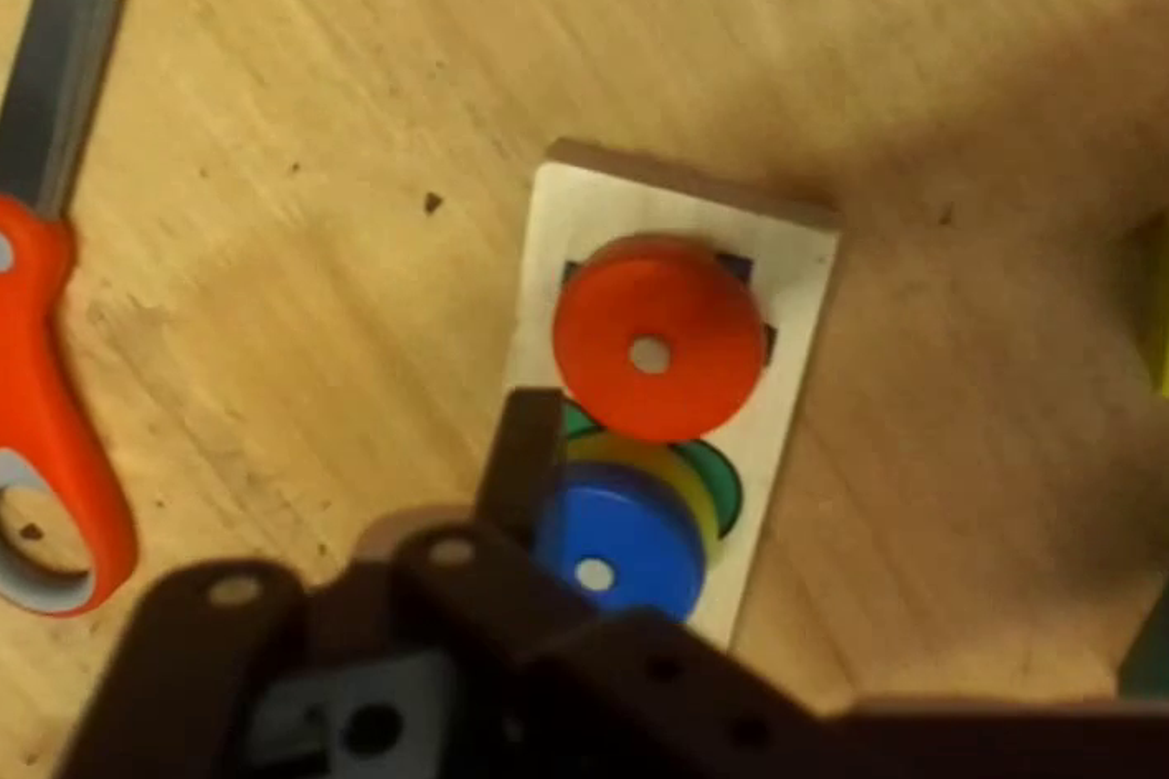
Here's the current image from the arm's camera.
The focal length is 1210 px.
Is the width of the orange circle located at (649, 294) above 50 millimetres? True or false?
false
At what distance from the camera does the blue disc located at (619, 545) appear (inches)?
about 8.4 inches
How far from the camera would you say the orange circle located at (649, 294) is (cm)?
about 20.5 centimetres
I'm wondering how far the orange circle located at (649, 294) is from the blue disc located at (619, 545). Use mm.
about 46 millimetres
